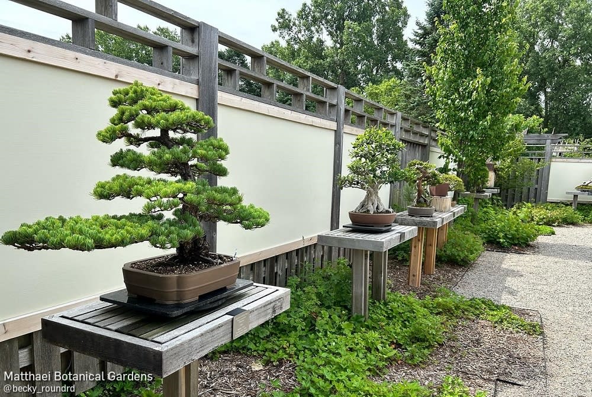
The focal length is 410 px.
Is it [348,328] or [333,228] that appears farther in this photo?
[333,228]

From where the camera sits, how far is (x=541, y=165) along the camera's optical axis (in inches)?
436

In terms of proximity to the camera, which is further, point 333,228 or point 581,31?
point 581,31

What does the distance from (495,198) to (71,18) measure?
10698 mm

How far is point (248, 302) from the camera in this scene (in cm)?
165

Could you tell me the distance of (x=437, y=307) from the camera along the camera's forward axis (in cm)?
394

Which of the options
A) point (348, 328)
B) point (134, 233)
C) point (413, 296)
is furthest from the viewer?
point (413, 296)

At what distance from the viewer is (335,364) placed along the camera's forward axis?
2.60 metres

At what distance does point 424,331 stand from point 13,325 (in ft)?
8.87

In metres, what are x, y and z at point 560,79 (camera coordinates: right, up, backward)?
(13.77, 6.18, -21.39)

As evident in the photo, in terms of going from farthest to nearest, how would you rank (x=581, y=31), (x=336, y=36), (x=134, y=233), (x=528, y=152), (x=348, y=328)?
(x=336, y=36), (x=581, y=31), (x=528, y=152), (x=348, y=328), (x=134, y=233)

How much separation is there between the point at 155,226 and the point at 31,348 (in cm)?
114

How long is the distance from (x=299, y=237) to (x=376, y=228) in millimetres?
850

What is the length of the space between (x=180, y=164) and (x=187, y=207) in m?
0.17

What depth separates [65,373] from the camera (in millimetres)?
2148

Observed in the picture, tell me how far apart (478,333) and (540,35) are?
24805 millimetres

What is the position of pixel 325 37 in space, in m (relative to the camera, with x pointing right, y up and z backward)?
(1.95, 10.52, -26.91)

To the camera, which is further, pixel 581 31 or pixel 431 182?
pixel 581 31

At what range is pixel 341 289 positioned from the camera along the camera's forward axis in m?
3.75

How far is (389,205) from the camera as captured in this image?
6746mm

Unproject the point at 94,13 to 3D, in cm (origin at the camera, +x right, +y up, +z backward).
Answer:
(-98, 89, -199)

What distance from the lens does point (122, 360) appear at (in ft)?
4.23

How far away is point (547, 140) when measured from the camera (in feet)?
38.5
